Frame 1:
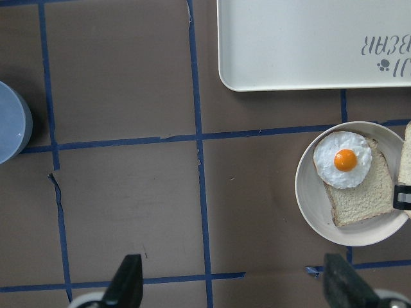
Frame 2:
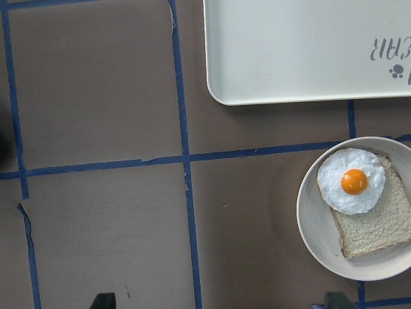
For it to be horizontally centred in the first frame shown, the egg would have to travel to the left.
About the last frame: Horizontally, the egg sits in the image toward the right.
